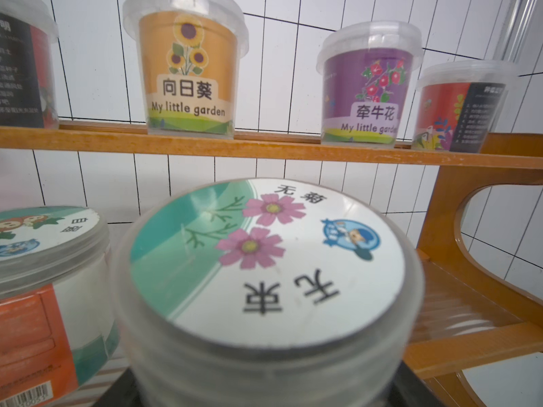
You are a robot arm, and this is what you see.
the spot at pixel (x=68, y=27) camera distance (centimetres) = 29.8
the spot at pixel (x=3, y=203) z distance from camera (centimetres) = 32.6
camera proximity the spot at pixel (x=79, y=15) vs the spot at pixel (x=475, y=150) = spot at pixel (x=475, y=150)
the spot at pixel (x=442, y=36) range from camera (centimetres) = 46.4
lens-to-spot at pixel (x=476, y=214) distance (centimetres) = 51.8
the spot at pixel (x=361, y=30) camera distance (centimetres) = 14.5
